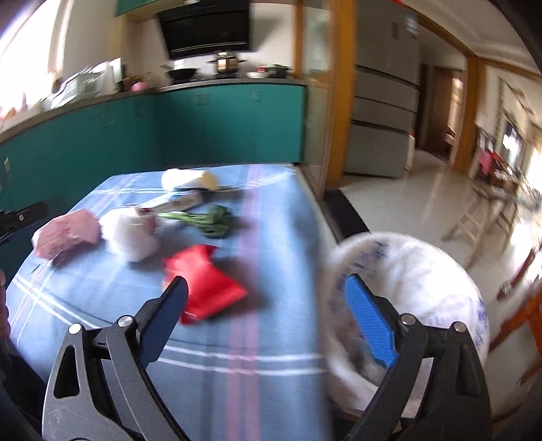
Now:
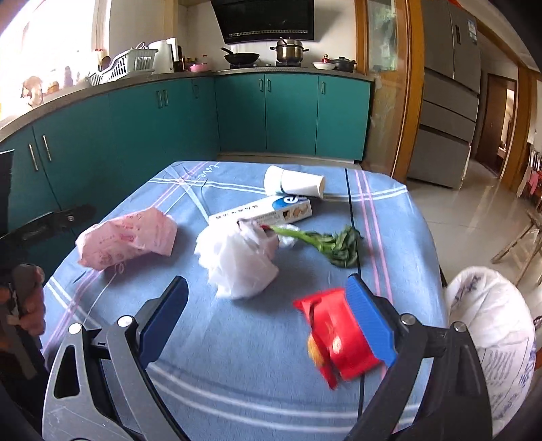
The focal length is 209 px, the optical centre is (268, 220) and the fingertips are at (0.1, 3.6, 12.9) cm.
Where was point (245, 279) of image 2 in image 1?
[129, 246]
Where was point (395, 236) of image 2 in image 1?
[271, 211]
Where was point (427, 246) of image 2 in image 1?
[302, 216]
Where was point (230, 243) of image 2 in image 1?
[119, 222]
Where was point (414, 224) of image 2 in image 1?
[292, 200]
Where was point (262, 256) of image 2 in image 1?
[143, 230]
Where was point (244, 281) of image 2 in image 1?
[129, 247]
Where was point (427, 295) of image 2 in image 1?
[286, 254]
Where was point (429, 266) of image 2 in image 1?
[298, 232]
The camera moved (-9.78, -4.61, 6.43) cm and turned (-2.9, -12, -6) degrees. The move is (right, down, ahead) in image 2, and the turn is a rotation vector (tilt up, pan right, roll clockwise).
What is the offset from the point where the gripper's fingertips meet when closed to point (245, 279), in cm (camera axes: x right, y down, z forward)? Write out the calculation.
In image 1: (129, 246)
Lens distortion: too large to triangulate
Depth ≈ 16.7 cm
Right of the camera ≈ -1.9 cm
Down from the camera ≈ 4.9 cm
From the fingertips = (right, down, depth) - fingertips = (-1.9, 4.9, 16.7) - (0.1, 3.6, 12.9) = (-2.0, 1.3, 3.8) cm
Is that point where the fingertips would close? no
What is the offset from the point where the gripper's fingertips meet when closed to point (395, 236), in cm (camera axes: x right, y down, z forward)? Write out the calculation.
In image 1: (271, 211)
Lens distortion: too large to triangulate
Depth ≈ 24.0 cm
Right of the camera ≈ 16.9 cm
Down from the camera ≈ 2.2 cm
From the fingertips = (right, down, depth) - fingertips = (16.9, 2.2, 24.0) - (0.1, 3.6, 12.9) = (16.8, -1.4, 11.1) cm
Is that point where the fingertips would close? no
